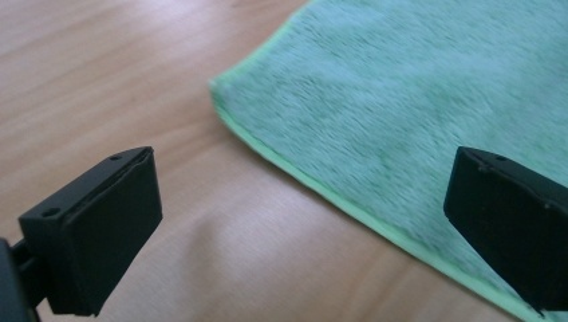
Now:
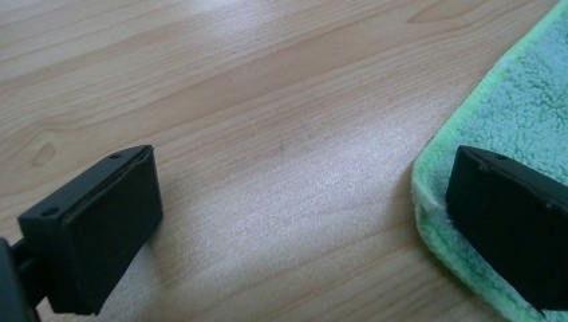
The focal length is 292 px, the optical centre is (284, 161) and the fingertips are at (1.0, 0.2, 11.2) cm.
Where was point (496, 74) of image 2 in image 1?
[287, 28]
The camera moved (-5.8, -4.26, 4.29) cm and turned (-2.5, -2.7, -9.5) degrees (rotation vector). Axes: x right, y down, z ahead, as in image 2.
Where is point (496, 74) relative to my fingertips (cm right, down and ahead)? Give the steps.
In image 1: (287, 28)
Lens distortion: small
With the camera's turn undone = (287, 28) rotated by (2.5, 2.7, 9.5) degrees = (324, 15)
Disparity in x = 324 - 496 = -172 px
Pixels from centre = 324 - 284 = 40 px
Depth = (focal length × move right - pixels from centre × move ahead) / disparity = (292 × (-5.8) - 40 × 4.29) / (-172) = (-1693.6 - 171.6) / (-172) = -1865.2 / (-172) = 10.8 cm
Right of the camera = (x - centre x) × depth / focal length = (496 - 284) × 10.8 / 292 = 7.8 cm
Down from the camera = (y - centre y) × depth / focal length = (74 - 161) × 10.8 / 292 = -3.2 cm
Offset = (right, down, depth) - fingertips = (7.8, -3.2, 10.8) - (1.0, 0.2, 11.2) = (6.8, -3.4, -0.4) cm
Between the fingers? no
